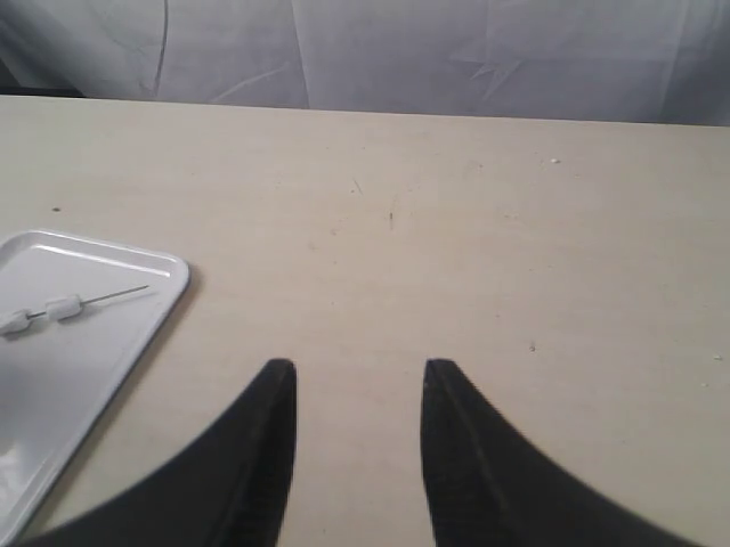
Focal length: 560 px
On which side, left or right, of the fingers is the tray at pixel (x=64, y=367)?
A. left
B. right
A

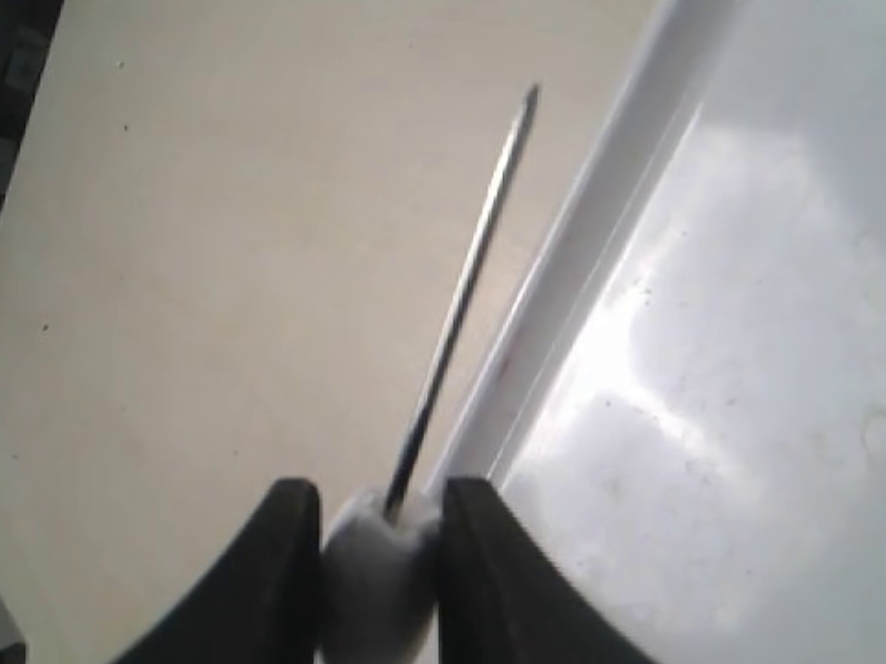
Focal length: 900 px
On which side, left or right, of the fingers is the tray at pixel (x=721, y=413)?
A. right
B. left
A

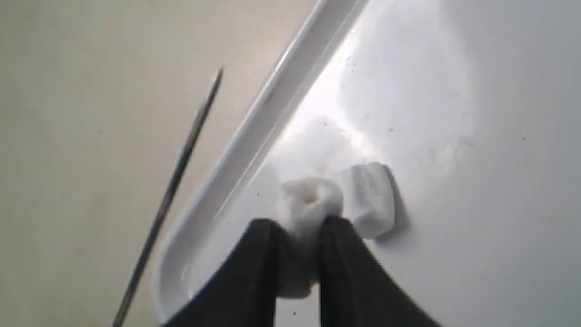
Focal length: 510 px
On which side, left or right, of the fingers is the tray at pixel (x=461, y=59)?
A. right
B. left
A

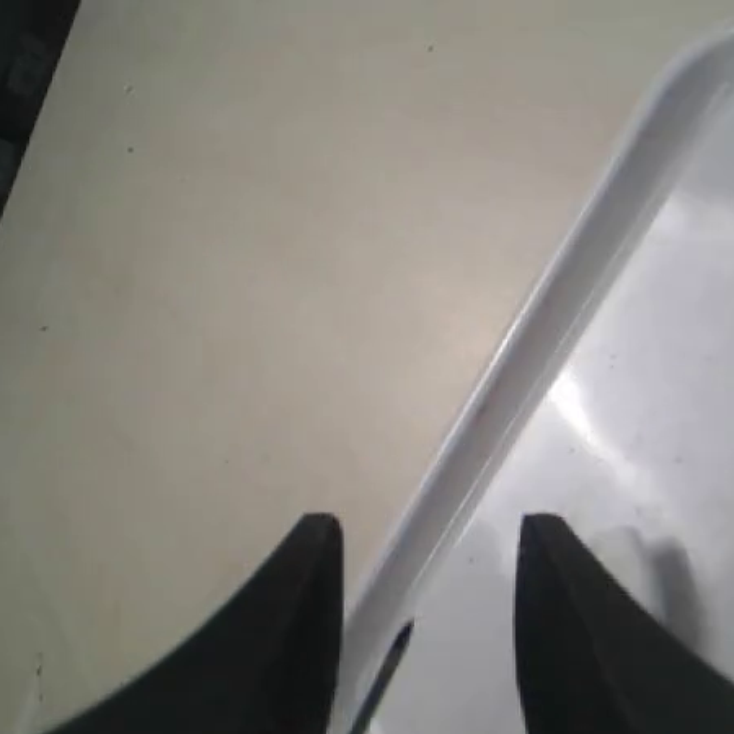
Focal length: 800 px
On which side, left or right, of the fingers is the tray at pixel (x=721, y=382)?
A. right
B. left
A

